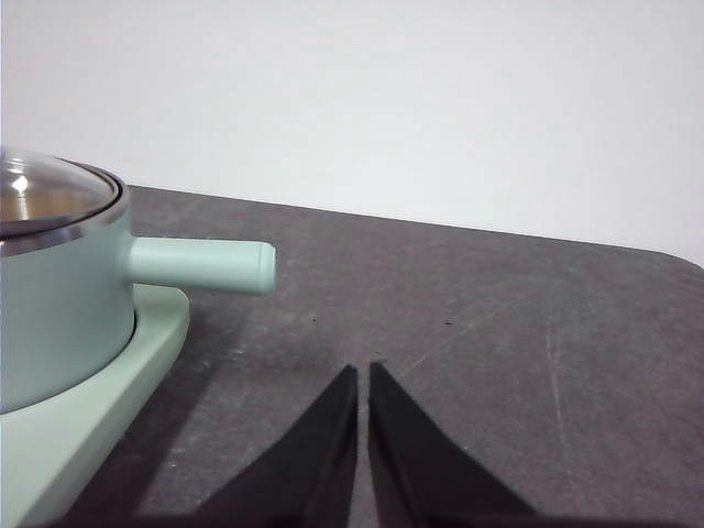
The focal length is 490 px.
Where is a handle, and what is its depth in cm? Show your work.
Location: (205, 265)
Edges: (127, 262), (275, 268)
Apparent span = √((275 − 127)² + (268 − 262)²) = 148 px
True span ≈ 7.9 cm
Distance = focal length × true span / apparent span = 490 × 7.9 / 148 = 26.2 cm
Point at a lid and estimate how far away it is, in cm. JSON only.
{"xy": [50, 199], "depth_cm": 31.3}
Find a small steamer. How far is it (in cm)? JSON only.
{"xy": [61, 307], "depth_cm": 23.7}
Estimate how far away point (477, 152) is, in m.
0.701
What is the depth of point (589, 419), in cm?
36.5
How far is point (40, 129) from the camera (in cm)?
72.6
